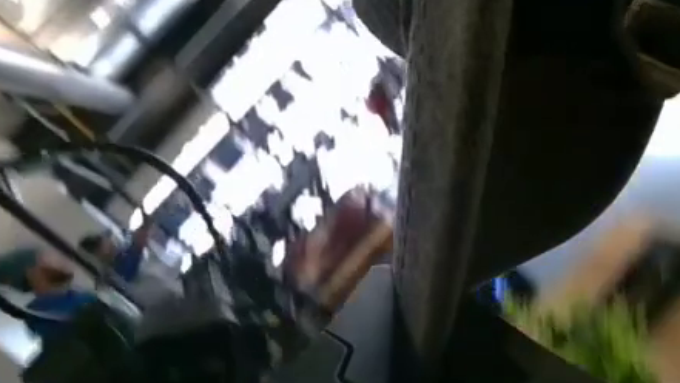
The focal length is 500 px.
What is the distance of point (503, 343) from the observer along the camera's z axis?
0.223 feet

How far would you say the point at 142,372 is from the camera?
10.96 inches

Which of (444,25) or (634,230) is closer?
(444,25)

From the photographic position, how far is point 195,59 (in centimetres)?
377.1

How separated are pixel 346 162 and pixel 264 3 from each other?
4.168 feet

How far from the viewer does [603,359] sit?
374 millimetres

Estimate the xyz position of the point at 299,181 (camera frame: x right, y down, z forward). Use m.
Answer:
(-0.291, -0.071, 3.731)

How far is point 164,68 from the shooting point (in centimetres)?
380.4

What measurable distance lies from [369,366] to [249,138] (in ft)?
12.42

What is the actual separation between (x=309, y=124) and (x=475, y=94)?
3726mm

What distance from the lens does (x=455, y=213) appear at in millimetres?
70

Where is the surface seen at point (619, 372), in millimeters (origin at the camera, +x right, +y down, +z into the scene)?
(215, 139, 366)

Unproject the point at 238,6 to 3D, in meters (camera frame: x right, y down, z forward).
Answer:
(-0.722, -1.316, 3.665)

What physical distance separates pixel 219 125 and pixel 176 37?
697mm

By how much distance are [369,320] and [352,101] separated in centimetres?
369.2

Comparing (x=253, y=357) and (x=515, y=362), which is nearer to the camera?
(x=515, y=362)

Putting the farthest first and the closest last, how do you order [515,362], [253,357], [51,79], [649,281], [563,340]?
[51,79], [649,281], [563,340], [253,357], [515,362]

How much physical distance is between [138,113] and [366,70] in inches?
68.92

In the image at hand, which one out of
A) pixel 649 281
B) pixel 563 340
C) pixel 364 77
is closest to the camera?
pixel 563 340

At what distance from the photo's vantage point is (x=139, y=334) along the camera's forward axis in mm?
281

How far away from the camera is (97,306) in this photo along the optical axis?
0.948 ft

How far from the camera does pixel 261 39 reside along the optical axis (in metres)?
3.71

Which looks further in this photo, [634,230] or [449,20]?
[634,230]
